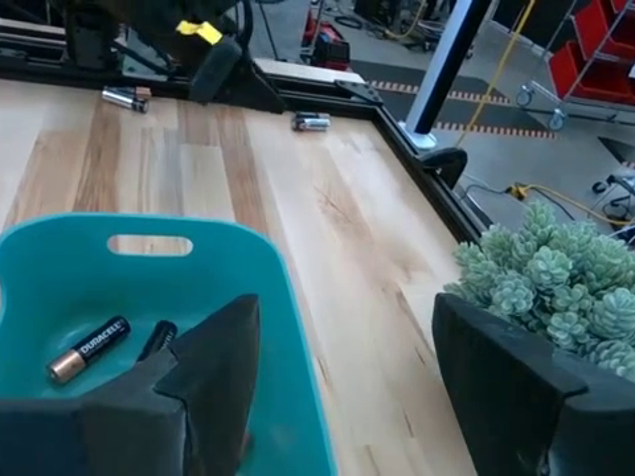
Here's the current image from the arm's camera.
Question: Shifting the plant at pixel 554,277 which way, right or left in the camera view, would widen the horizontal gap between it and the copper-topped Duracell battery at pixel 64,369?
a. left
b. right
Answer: b

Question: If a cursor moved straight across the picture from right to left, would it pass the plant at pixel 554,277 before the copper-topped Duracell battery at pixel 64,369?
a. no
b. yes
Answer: b

